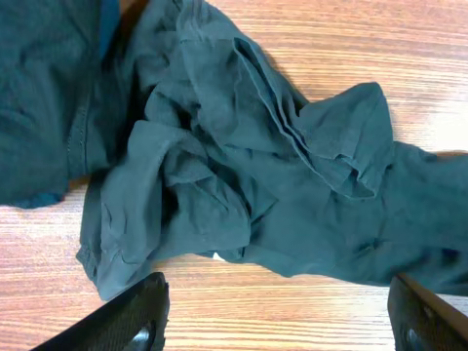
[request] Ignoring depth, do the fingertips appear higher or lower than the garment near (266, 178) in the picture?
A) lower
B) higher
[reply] A
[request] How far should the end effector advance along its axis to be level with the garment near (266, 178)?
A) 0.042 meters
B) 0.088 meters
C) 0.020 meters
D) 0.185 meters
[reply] D
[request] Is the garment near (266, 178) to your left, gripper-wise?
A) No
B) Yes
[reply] B
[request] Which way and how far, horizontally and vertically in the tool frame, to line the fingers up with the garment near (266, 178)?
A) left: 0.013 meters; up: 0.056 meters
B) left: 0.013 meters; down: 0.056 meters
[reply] B
